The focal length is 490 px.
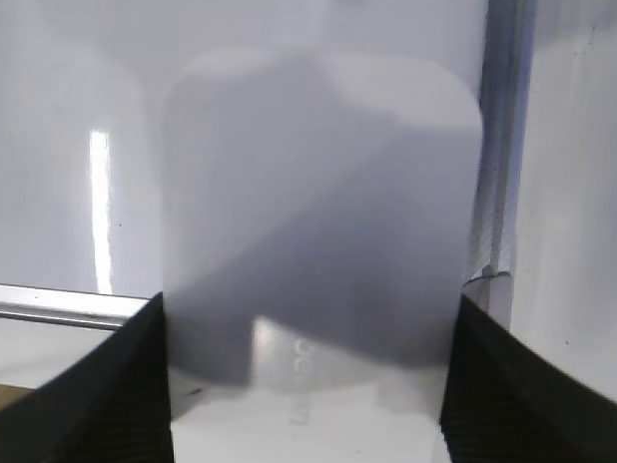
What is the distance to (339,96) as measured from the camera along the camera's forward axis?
9.1 cm

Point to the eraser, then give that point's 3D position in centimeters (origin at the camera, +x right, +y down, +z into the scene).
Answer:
(321,216), at (0.3, -0.3, 9.6)

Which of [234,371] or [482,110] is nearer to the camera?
[234,371]

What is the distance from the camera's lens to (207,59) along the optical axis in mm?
228

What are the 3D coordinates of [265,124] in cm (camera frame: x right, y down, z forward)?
(-0.8, -2.0, 9.2)

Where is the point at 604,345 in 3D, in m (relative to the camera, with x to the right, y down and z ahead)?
(0.134, 0.052, 0.225)

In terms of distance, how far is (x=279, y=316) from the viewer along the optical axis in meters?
0.102

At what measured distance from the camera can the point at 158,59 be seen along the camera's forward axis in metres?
0.233

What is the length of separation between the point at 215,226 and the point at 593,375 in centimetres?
21.1

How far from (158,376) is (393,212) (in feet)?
0.185

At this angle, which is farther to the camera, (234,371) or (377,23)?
(377,23)

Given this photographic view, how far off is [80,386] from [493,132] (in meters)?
0.187

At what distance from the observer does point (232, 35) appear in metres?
0.224

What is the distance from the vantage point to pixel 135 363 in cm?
8.6

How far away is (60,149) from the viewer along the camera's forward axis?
0.831 ft

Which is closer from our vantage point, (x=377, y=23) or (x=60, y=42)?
(x=377, y=23)

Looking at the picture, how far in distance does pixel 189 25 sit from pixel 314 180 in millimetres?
168

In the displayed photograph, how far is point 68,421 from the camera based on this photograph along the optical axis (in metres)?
0.068
